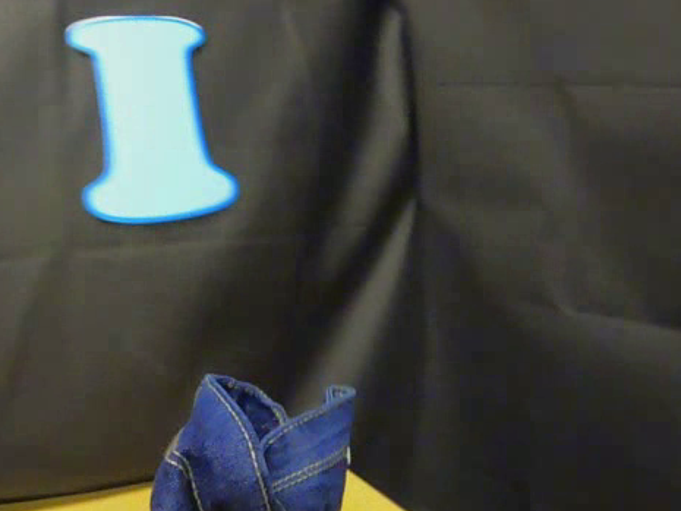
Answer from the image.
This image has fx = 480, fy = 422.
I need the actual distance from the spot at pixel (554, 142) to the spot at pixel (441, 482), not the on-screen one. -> 64.2 centimeters.
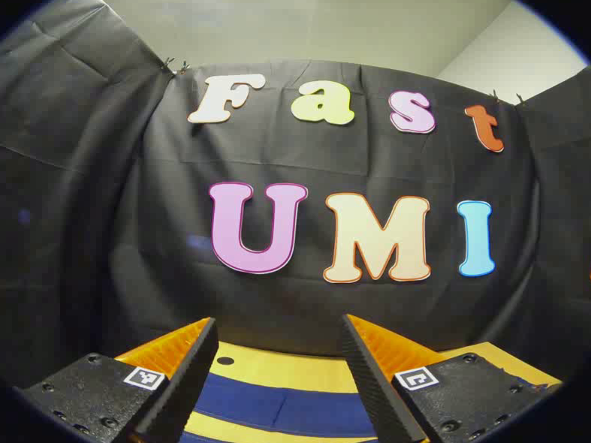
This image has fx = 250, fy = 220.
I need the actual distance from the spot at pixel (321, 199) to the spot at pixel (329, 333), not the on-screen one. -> 46.9 centimeters.
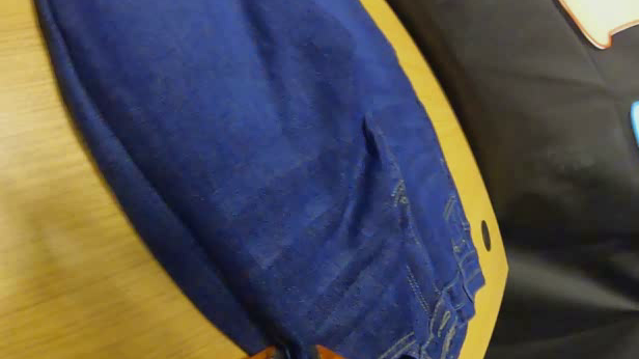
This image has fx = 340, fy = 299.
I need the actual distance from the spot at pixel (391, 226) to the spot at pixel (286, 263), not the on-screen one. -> 10.3 centimeters.
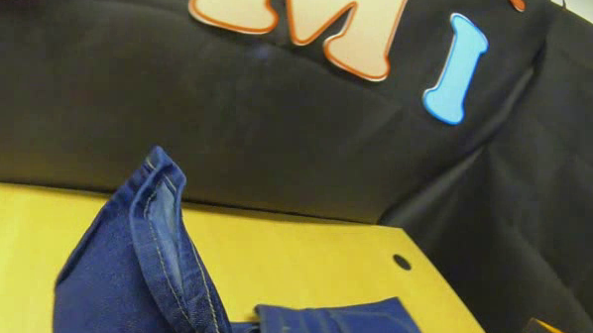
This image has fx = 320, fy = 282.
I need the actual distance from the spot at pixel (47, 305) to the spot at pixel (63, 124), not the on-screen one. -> 25.7 centimeters.
